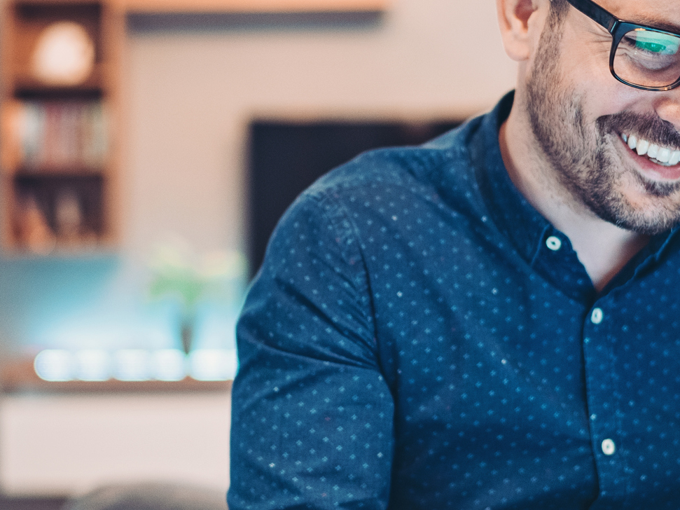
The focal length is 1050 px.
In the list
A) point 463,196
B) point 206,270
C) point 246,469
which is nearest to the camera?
point 246,469

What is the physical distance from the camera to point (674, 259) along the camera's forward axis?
1.02 meters

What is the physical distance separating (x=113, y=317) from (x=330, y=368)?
3217 mm

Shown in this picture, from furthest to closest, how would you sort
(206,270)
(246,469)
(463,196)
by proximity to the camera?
(206,270) → (463,196) → (246,469)

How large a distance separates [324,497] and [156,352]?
3.13 meters

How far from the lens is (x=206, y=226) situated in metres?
3.98

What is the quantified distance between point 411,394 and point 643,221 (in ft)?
0.86

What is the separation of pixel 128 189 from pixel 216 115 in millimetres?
433

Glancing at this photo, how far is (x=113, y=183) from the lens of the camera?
3.75 m

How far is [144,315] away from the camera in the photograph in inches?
157

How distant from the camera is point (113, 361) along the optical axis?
3850 mm

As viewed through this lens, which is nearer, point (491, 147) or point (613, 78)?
point (613, 78)

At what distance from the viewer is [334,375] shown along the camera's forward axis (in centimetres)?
88

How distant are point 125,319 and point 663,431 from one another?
3225mm

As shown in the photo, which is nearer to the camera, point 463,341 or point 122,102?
point 463,341

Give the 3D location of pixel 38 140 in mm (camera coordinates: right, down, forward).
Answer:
(-1075, -408, 3798)

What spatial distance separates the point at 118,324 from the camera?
398cm

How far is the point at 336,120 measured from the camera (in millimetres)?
3902

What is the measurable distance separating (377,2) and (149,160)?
103cm

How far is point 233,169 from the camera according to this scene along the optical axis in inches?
157

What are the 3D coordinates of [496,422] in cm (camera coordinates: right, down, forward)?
(14, 15, 95)

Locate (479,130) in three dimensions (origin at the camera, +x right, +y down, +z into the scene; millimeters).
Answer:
(148, -132, 1108)

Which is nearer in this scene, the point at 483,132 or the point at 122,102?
the point at 483,132
